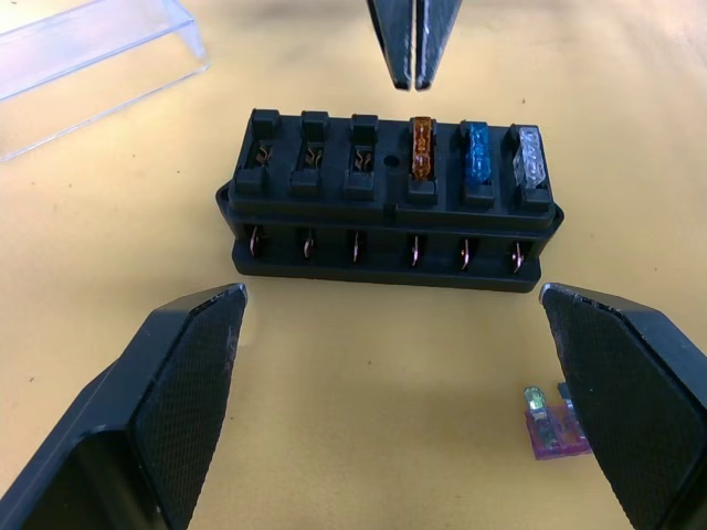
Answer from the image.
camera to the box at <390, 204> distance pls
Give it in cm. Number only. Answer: 11.8
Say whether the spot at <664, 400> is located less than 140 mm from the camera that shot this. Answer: yes
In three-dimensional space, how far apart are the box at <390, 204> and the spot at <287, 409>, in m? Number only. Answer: 0.062
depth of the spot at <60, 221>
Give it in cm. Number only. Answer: 15.0
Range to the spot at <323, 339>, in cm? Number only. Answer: 12.8
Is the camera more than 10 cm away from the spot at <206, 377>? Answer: no
